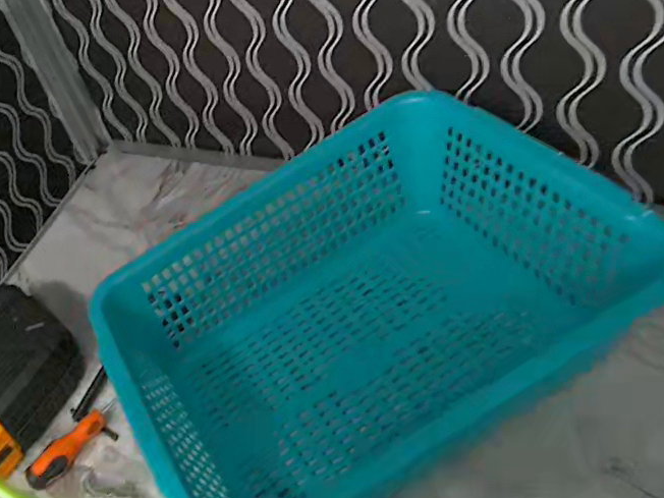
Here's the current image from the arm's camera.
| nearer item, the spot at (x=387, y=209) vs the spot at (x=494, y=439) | spot at (x=494, y=439) |
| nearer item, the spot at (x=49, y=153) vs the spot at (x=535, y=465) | spot at (x=535, y=465) |
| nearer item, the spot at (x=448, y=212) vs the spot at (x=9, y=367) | spot at (x=9, y=367) |
